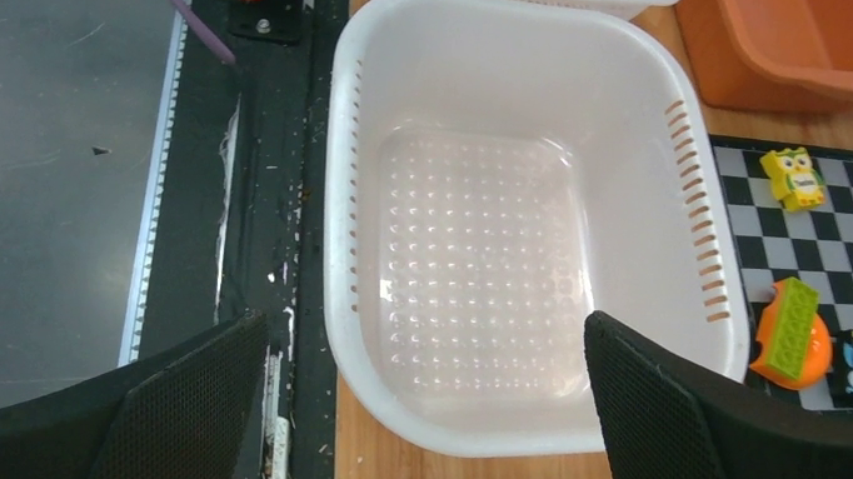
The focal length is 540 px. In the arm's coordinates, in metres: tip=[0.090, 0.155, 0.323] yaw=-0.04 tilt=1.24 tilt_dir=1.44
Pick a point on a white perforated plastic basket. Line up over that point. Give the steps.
White perforated plastic basket: at (525, 211)
Spot straight below the gripper: (360, 394)
Error right in the image ≈ 0.168 m
Error up in the image ≈ 0.199 m
Image right, in the arm's axes = (cos(yaw), sin(yaw)) = (cos(-0.04), sin(-0.04)) = (0.999, -0.040)
Image up, in the arm's axes = (-sin(yaw), cos(yaw)) = (0.040, 0.999)
Move = error right * image right + error up * image up = 0.168 * (0.999, -0.040) + 0.199 * (0.040, 0.999) = (0.176, 0.192) m
New position = tip + move = (0.090, 0.155) + (0.176, 0.192) = (0.266, 0.347) m
Length of the move = sqrt(0.176^2 + 0.192^2) = 0.260 m
Lined up before the move (within 0.02 m)? 0.260 >= 0.02, so no
